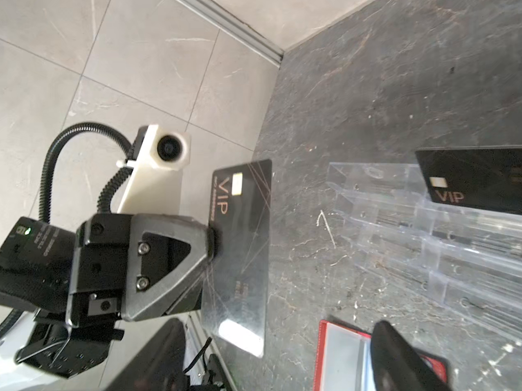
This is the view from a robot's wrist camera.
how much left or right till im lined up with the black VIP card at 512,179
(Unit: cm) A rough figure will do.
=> 14 cm right
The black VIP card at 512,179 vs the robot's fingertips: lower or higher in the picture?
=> higher
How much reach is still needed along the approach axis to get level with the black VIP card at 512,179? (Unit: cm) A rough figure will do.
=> 9 cm
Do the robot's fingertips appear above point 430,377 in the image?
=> yes
